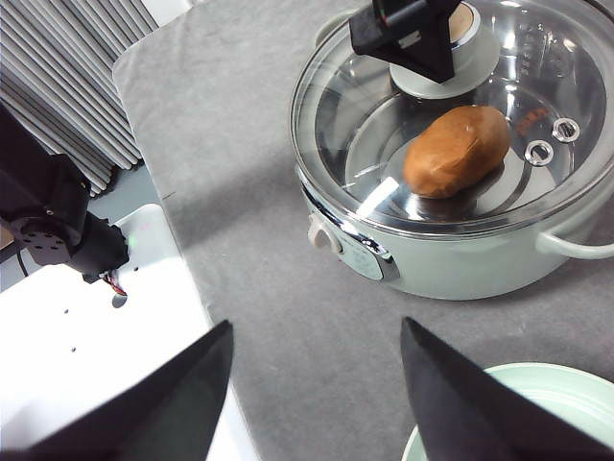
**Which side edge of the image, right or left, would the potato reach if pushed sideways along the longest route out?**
left

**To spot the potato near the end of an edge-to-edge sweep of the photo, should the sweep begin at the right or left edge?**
left

